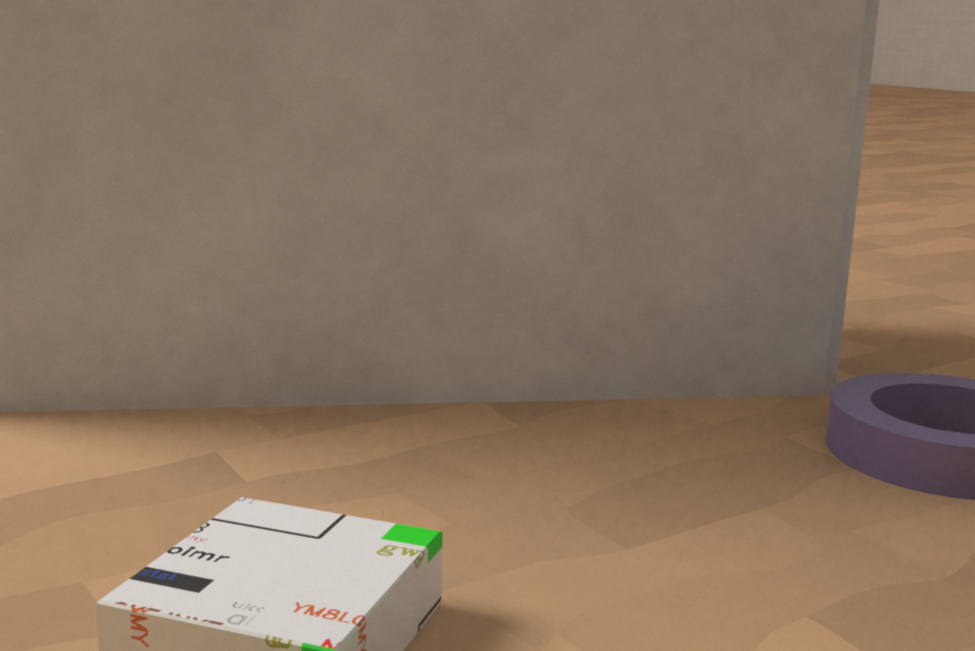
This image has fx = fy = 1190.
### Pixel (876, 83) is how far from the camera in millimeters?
4100

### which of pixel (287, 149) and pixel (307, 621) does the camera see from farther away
pixel (287, 149)

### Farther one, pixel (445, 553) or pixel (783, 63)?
pixel (783, 63)

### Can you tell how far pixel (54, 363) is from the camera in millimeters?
590

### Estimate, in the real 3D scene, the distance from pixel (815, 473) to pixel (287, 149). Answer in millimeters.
294

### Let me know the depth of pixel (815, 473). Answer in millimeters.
547

